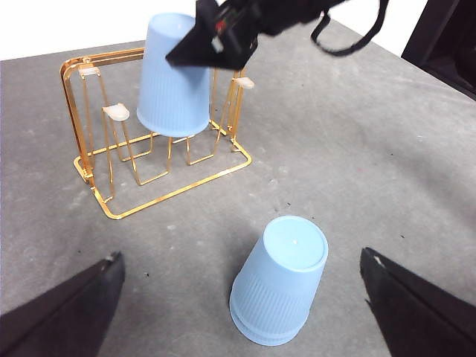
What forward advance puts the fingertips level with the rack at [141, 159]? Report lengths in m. 0.374 metres
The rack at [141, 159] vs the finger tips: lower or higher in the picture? higher
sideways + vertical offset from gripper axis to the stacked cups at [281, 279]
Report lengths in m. 0.030 metres right and 0.104 metres down
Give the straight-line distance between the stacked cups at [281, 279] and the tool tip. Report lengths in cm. 16.8 centimetres
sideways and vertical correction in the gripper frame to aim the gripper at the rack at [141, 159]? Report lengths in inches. 6.0 inches left and 3.0 inches down
